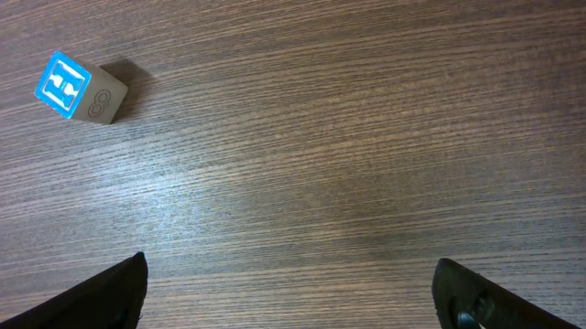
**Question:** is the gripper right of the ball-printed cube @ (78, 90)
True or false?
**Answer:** true

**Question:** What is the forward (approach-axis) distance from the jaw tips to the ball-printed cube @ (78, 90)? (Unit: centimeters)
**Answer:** 10.2 cm

